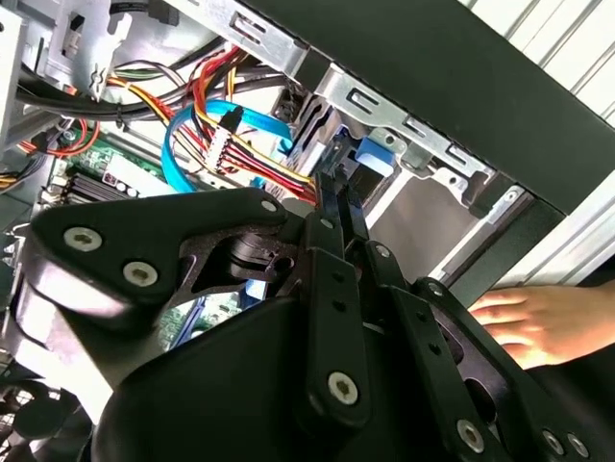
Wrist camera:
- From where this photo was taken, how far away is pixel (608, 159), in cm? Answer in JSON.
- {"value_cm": 14.9}
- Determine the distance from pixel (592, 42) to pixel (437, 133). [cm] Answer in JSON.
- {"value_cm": 24.6}
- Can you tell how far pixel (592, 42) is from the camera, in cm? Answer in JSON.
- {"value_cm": 29.0}
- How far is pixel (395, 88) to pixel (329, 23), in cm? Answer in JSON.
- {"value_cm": 3.1}
